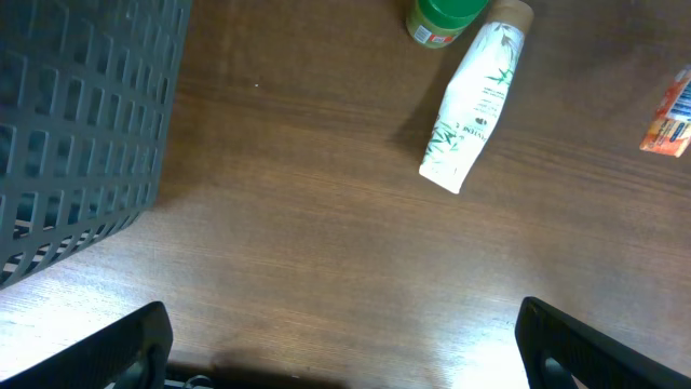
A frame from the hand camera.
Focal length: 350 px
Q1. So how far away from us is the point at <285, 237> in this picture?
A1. Depth: 0.420 m.

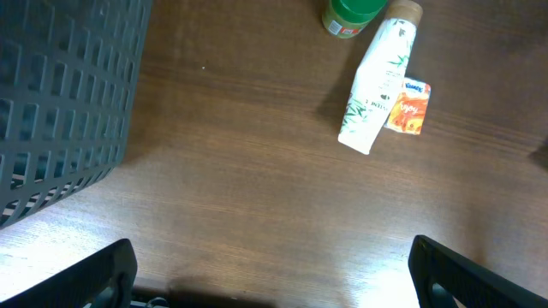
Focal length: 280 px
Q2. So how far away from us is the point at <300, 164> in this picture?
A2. Depth: 0.423 m.

